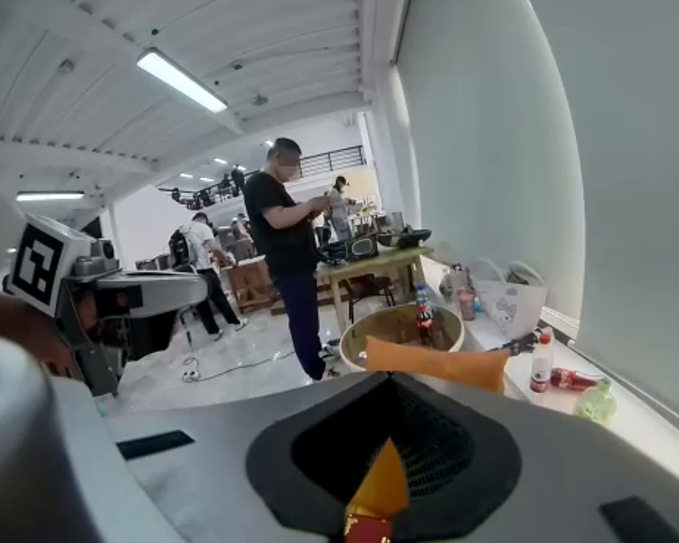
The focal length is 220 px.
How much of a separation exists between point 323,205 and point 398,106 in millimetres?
1444

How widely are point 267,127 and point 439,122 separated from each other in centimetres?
284.4

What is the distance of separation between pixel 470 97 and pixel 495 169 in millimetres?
392

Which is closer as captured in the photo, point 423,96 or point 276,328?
point 423,96

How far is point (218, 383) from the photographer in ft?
6.146

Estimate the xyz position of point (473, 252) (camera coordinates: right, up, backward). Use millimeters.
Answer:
(805, 115, -1190)

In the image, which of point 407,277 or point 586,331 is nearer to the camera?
point 586,331

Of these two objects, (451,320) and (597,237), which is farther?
(451,320)

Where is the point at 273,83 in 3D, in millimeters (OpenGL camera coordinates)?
(-928, 2287, -2294)

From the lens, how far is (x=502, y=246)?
87.0 cm

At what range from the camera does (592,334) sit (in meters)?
0.379

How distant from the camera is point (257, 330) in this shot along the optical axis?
2797mm

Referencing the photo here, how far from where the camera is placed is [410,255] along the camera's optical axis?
135.8 cm

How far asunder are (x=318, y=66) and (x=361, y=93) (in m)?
0.899

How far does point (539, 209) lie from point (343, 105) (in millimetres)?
3260

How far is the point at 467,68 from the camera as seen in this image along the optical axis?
0.696m

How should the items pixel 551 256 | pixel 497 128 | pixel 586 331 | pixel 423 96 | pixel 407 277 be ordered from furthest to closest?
pixel 407 277
pixel 423 96
pixel 497 128
pixel 551 256
pixel 586 331

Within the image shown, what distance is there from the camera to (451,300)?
1.207 meters

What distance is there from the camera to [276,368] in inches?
74.14

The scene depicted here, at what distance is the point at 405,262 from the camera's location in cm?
140.4

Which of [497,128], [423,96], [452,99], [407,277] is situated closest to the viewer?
[497,128]

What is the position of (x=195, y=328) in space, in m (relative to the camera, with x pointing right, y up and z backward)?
(-2.380, -0.927, -3.464)

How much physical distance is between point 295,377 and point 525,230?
178.4 centimetres
